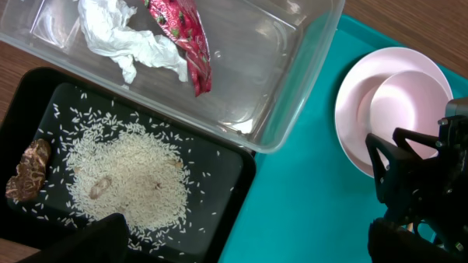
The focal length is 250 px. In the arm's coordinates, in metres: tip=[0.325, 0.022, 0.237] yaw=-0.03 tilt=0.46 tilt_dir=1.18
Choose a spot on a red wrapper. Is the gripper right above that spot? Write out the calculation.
Red wrapper: at (173, 10)
Spot straight below the gripper: (218, 158)
Offset right in the picture ~ -0.052 m
Offset up in the picture ~ 0.171 m
Picture right, in the arm's axes = (cos(yaw), sin(yaw)) = (cos(-0.03), sin(-0.03)) = (1.000, -0.030)
Picture up, in the arm's axes = (-sin(yaw), cos(yaw)) = (0.030, 1.000)
Move = offset right * picture right + offset up * picture up = -0.052 * (1.000, -0.030) + 0.171 * (0.030, 1.000) = (-0.047, 0.173) m
Goal = tip + move = (0.325, 0.022) + (-0.047, 0.173) = (0.278, 0.195) m
Length of the move = sqrt((-0.047)**2 + 0.173**2) = 0.179 m
Lined up (within 0.02 m)? 0.179 >= 0.02, so no
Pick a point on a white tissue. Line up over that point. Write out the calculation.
White tissue: at (121, 43)
Spot straight below the gripper: (218, 158)
Offset right in the picture ~ -0.106 m
Offset up in the picture ~ 0.129 m
Picture right, in the arm's axes = (cos(yaw), sin(yaw)) = (cos(-0.03), sin(-0.03)) = (1.000, -0.030)
Picture up, in the arm's axes = (-sin(yaw), cos(yaw)) = (0.030, 1.000)
Move = offset right * picture right + offset up * picture up = -0.106 * (1.000, -0.030) + 0.129 * (0.030, 1.000) = (-0.102, 0.132) m
Goal = tip + move = (0.325, 0.022) + (-0.102, 0.132) = (0.223, 0.154) m
Length of the move = sqrt((-0.102)**2 + 0.132**2) = 0.167 m
Lined up before moving (within 0.02 m)? 0.167 >= 0.02, so no
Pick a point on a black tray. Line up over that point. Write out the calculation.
Black tray: at (47, 88)
Spot straight below the gripper: (218, 158)
Offset right in the picture ~ -0.200 m
Offset up in the picture ~ 0.084 m
Picture right, in the arm's axes = (cos(yaw), sin(yaw)) = (cos(-0.03), sin(-0.03)) = (1.000, -0.030)
Picture up, in the arm's axes = (-sin(yaw), cos(yaw)) = (0.030, 1.000)
Move = offset right * picture right + offset up * picture up = -0.200 * (1.000, -0.030) + 0.084 * (0.030, 1.000) = (-0.197, 0.090) m
Goal = tip + move = (0.325, 0.022) + (-0.197, 0.090) = (0.128, 0.112) m
Length of the move = sqrt((-0.197)**2 + 0.090**2) = 0.217 m
Lined up before moving (within 0.02 m)? 0.217 >= 0.02, so no
